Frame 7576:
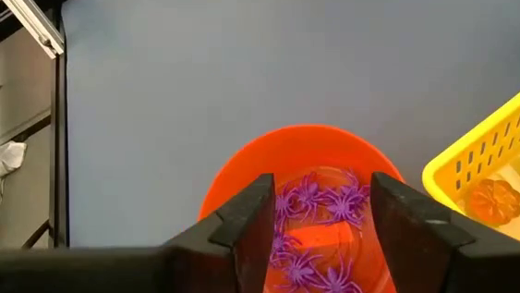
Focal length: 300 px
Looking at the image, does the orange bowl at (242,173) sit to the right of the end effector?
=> no
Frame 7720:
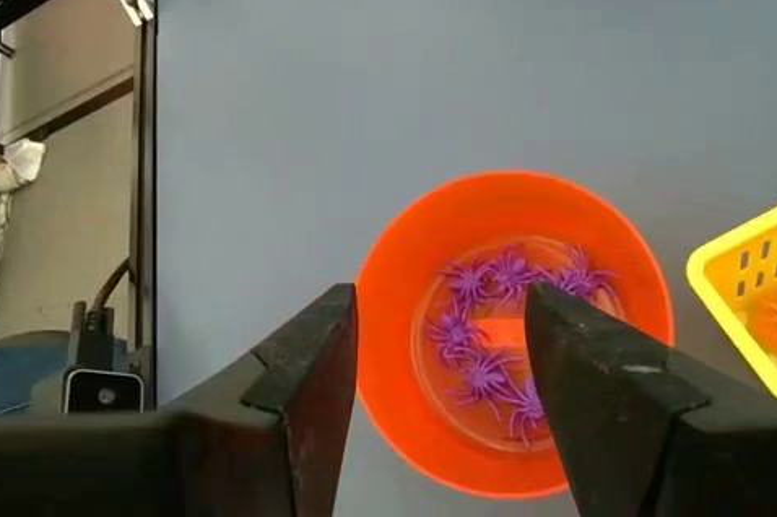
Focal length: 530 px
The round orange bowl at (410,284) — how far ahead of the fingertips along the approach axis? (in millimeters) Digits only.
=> 121
